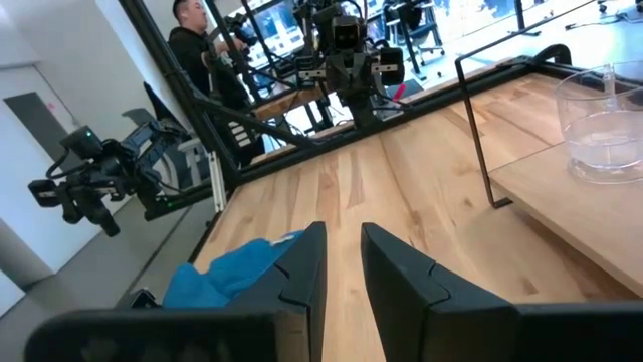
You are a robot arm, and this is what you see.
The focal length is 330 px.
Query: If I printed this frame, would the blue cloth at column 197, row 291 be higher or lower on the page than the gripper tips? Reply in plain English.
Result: The blue cloth at column 197, row 291 is lower in the frame.
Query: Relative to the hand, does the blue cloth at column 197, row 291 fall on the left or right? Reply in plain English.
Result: With respect to the fingers, the blue cloth is located on the left.
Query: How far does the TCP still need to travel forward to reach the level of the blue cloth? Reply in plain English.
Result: Along the gripper's pointing direction, the blue cloth lies ahead of the fingertips by 10.3 in.
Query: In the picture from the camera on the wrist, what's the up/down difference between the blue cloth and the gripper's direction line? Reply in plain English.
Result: In the end effector's frame, the blue cloth's up/down displacement from the approach line is 9.4 in down.
